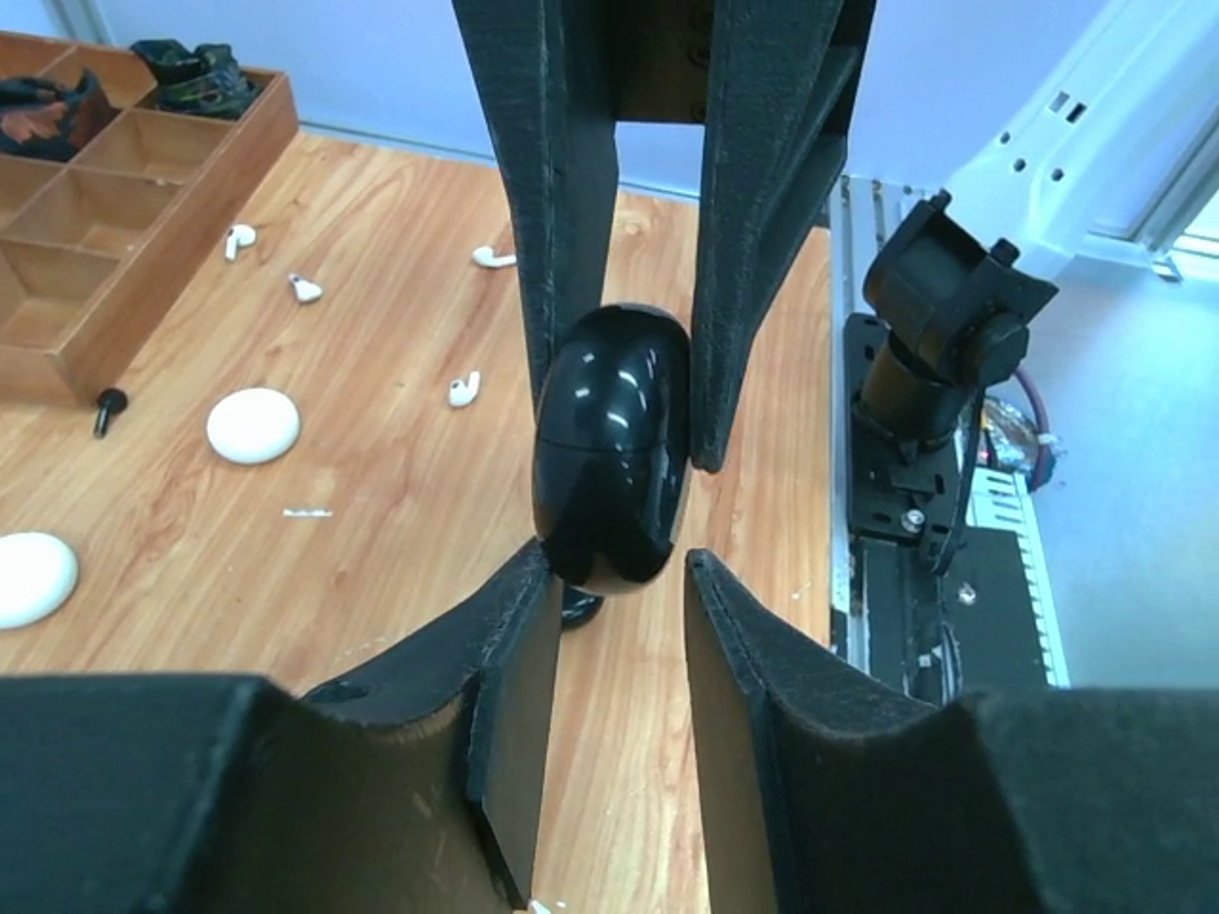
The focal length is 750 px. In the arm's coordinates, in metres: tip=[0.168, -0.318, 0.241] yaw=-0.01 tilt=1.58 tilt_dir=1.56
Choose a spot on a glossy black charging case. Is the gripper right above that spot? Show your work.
Glossy black charging case: at (610, 448)
Where the gripper would land: (617, 556)
Gap right in the image ≈ -0.004 m
Gap up in the image ≈ -0.012 m (measured in the arm's xy plane; from this camera angle, the point appears above the landing spot)
Image right, in the arm's axes = (cos(yaw), sin(yaw)) = (cos(-0.01), sin(-0.01)) = (1.000, -0.010)
Image up, in the arm's axes = (-sin(yaw), cos(yaw)) = (0.010, 1.000)
Move = gap right × image right + gap up × image up = -0.004 × (1.000, -0.010) + (-0.012) × (0.010, 1.000) = (-0.004, -0.012) m
New position = tip + move = (0.168, -0.318) + (-0.004, -0.012) = (0.164, -0.330) m
Distance to move = √((-0.004)² + (-0.012)²) = 0.013 m
Lined up (within 0.02 m)? 0.013 < 0.02, so yes
